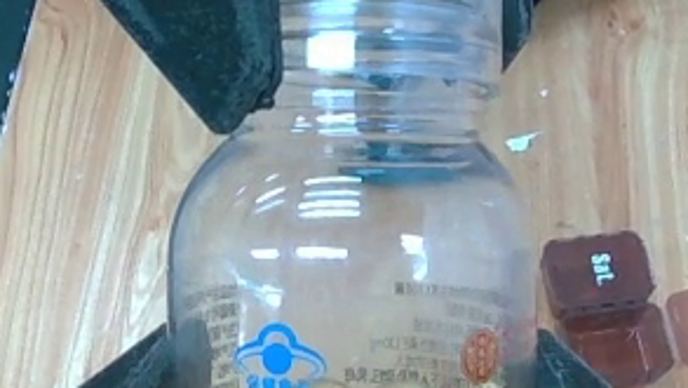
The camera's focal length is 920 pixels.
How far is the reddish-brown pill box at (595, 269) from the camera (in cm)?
36.8
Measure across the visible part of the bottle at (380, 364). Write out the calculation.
Actual size ~ 4.5 cm
Endpoints: (174, 364), (531, 364)
Size in the image = 531 - 174 = 357 px
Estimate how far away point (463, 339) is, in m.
0.11
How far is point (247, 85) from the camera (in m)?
0.10
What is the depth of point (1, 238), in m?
0.37
